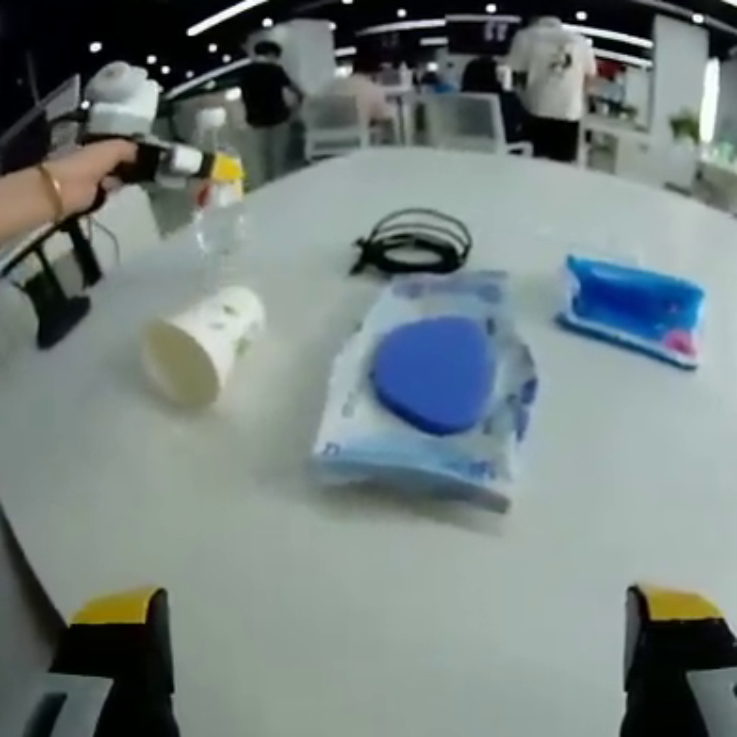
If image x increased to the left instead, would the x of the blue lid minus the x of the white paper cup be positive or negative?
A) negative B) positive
A) negative
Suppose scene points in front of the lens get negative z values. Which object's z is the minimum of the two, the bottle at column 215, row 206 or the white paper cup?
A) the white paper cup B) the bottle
B) the bottle
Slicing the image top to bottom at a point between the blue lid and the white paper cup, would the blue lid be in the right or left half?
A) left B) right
B) right
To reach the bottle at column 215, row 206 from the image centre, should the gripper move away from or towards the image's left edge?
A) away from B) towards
B) towards
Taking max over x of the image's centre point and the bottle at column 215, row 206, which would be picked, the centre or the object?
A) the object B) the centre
B) the centre
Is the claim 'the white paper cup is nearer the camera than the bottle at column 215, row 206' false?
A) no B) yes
A) no
